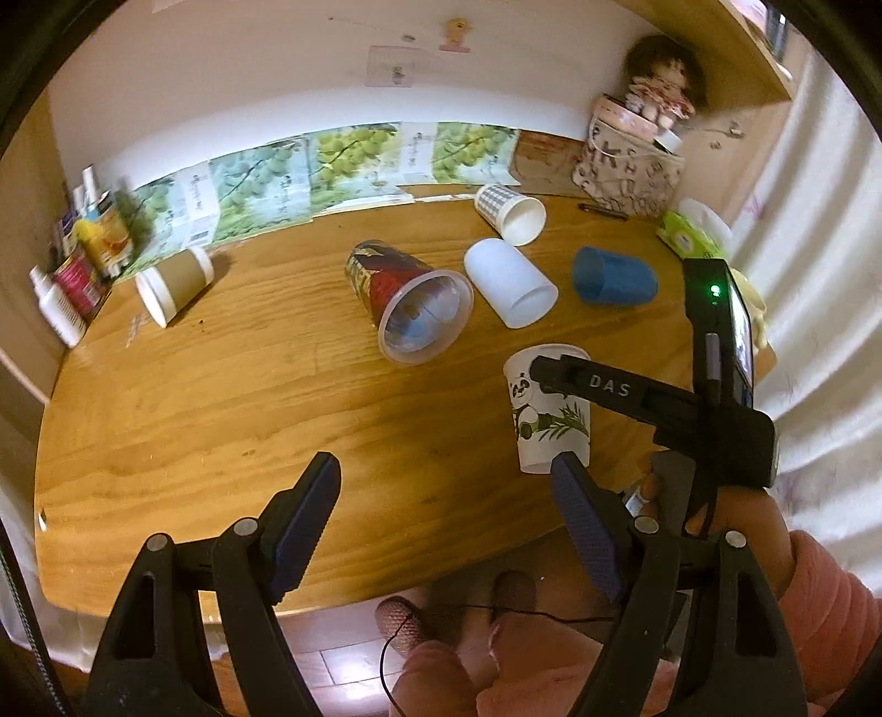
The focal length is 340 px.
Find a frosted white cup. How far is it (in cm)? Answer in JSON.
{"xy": [519, 292], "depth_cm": 30.0}
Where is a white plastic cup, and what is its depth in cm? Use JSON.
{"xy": [516, 215], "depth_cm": 40.6}
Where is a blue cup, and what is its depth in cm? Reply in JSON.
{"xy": [604, 277], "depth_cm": 33.6}
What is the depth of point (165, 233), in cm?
38.6
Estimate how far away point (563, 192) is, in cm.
56.5
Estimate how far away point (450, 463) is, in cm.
25.7
